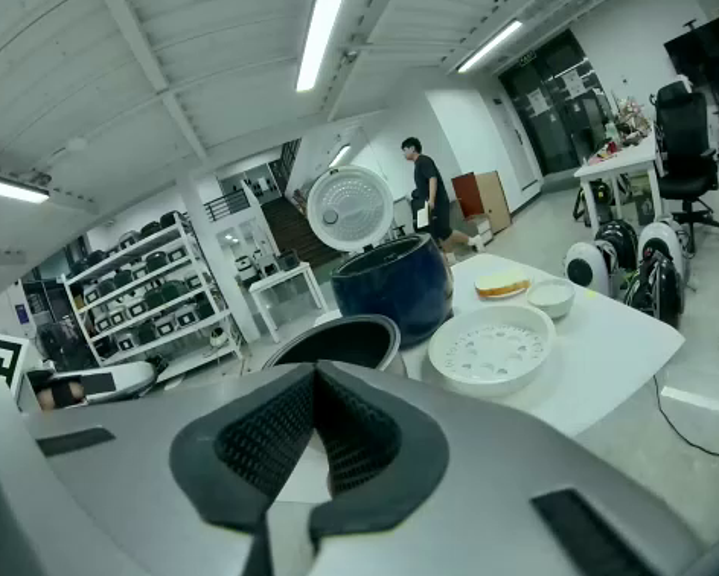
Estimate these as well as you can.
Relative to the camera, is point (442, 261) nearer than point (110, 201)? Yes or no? yes
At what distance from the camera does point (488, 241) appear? 3.04 meters
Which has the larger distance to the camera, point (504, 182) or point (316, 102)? point (504, 182)
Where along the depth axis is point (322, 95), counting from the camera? 2.50 meters
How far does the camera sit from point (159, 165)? 2.11 meters
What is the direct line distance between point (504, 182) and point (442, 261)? 3.95 meters
